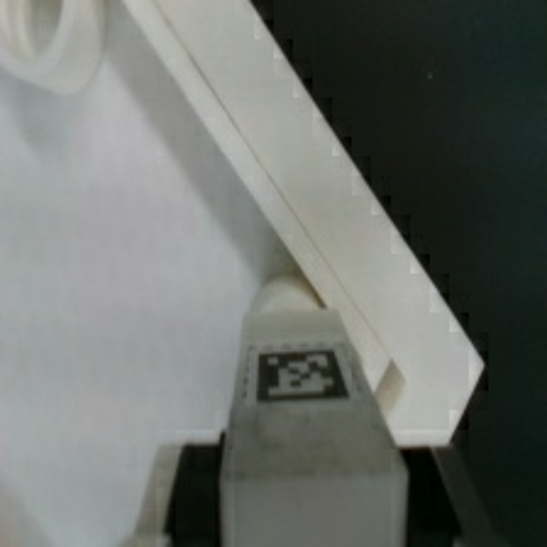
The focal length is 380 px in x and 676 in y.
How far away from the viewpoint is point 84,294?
0.521 feet

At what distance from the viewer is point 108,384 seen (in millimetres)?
161

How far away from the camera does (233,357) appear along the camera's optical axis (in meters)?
0.160

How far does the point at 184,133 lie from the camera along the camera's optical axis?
15.4 cm

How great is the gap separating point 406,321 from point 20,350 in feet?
0.505

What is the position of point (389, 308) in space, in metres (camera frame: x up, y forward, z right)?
(-0.008, 0.132, 0.038)

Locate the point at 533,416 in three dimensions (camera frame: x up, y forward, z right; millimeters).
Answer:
(-35, 164, 109)

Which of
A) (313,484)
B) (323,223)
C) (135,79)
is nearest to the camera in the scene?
(313,484)

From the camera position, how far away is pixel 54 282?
0.521 ft

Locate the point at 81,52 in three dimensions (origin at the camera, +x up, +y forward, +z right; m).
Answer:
(0.044, 0.139, -0.070)

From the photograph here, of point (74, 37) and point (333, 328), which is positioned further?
point (74, 37)

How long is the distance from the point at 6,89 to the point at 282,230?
0.385 ft

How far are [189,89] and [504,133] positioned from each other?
125mm

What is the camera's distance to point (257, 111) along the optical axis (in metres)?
0.128

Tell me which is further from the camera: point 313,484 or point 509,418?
point 509,418

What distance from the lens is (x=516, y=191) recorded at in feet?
0.520

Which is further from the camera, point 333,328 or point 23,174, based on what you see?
point 23,174

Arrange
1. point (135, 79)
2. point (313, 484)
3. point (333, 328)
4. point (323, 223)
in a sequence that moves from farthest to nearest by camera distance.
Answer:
point (135, 79), point (323, 223), point (333, 328), point (313, 484)

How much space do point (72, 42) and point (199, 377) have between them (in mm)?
83

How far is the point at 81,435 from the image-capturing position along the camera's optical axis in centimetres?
16.3

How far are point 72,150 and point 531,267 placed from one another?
0.189 metres

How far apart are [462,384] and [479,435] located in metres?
0.042

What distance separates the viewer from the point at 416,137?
15.7 cm
